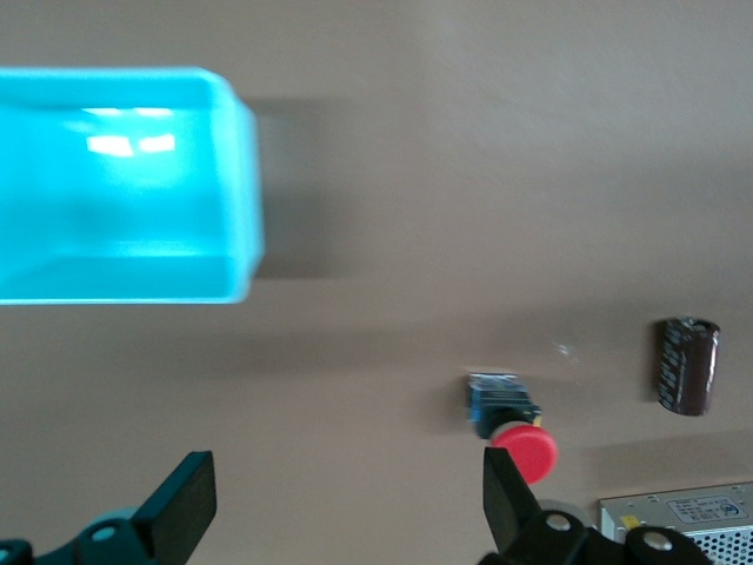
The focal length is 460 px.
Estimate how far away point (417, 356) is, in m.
0.315
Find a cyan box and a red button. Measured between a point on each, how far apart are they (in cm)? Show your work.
Cyan box: pixel (119, 190), depth ~ 27.9 cm
Red button: pixel (520, 450), depth ~ 25.2 cm
Offset across the image ~ 28.2 cm
Depth offset = 27.9 - 25.2 = 2.7 cm
Distance = sqrt(offset across the image**2 + depth offset**2) = sqrt(28.2**2 + 2.7**2) = 28.3 cm
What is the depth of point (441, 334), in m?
0.311
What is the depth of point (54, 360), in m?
0.310
